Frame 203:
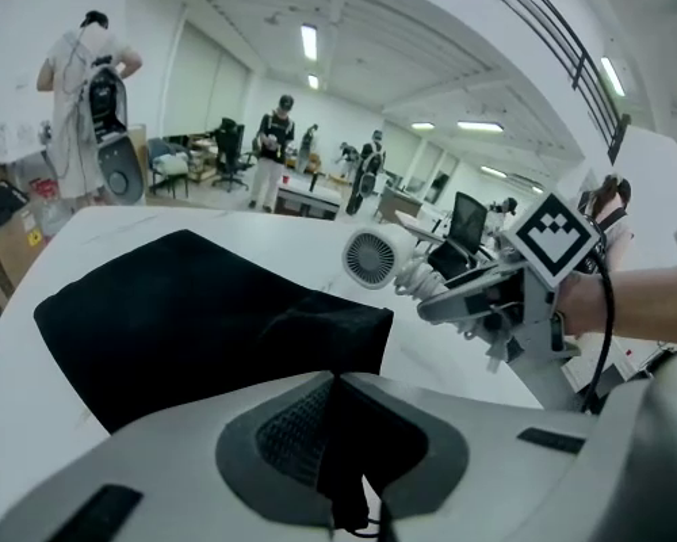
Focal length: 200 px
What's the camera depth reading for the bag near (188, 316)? In camera coordinates, the bag near (188, 316) has a depth of 15 cm.
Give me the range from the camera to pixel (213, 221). The range from the camera to pixel (213, 221) is 34 cm.
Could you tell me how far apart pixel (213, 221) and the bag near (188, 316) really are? The estimated distance from the bag near (188, 316) to pixel (213, 221) is 25 cm.
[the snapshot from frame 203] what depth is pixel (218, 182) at The camera is separated from pixel (218, 182) by 317 cm.
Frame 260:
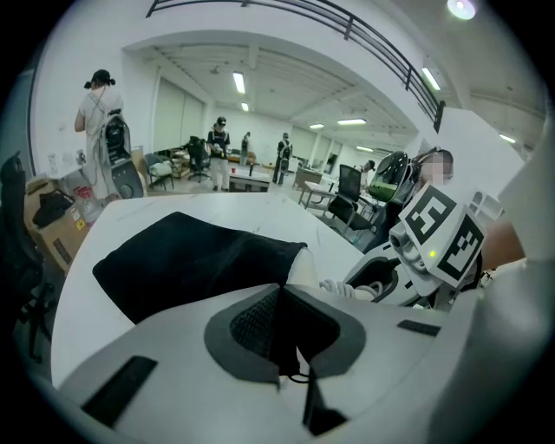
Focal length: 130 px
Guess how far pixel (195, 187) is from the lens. The camera sees pixel (195, 187) at a depth of 268 cm.
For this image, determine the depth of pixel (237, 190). From where the picture was taken, pixel (237, 190) is about 206 cm away.
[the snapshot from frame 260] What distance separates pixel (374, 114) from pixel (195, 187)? The estimated distance from pixel (195, 187) to pixel (374, 114) is 481 cm.
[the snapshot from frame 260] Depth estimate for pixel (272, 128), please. Along the camera's viewing axis, pixel (272, 128) is 505 cm out.
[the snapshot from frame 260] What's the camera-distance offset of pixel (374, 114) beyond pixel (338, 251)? Behind pixel (338, 251), at a greater camera distance, sits pixel (374, 114), by 203 cm.
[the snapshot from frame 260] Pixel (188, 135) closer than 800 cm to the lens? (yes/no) Yes
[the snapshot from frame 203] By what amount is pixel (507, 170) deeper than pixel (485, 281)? Pixel (507, 170) sits deeper in the scene than pixel (485, 281), by 433 cm.
